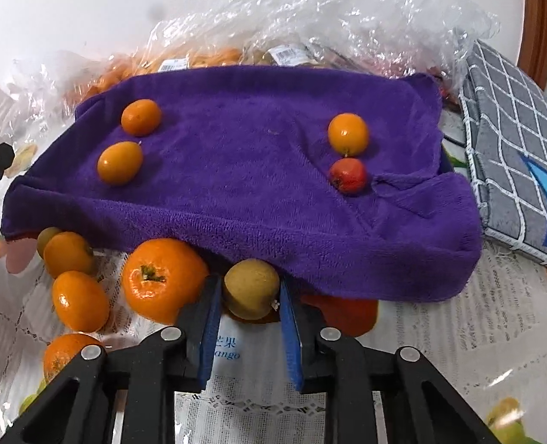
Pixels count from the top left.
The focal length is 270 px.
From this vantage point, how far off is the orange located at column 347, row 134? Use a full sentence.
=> The distance from the camera to the orange located at column 347, row 134 is 17.4 cm.
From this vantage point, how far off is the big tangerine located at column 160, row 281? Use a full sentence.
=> The distance from the camera to the big tangerine located at column 160, row 281 is 10.1 cm.
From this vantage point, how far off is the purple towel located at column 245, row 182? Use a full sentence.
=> The distance from the camera to the purple towel located at column 245, row 182 is 17.7 cm.
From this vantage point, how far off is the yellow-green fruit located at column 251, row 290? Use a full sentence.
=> The distance from the camera to the yellow-green fruit located at column 251, row 290 is 10.8 cm.
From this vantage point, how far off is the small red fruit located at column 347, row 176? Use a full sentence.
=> The distance from the camera to the small red fruit located at column 347, row 176 is 15.4 cm.
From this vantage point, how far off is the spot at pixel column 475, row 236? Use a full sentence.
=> The distance from the camera to the spot at pixel column 475, row 236 is 10.5 cm.
